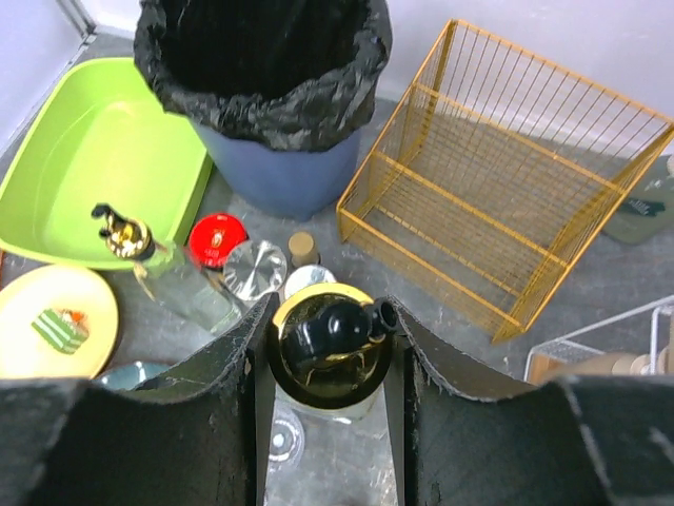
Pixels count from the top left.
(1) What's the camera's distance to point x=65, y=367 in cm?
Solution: 55 centimetres
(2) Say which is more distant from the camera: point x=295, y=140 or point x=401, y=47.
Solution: point x=401, y=47
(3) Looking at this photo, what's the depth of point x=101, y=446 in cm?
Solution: 3 centimetres
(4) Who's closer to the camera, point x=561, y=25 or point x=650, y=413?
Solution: point x=650, y=413
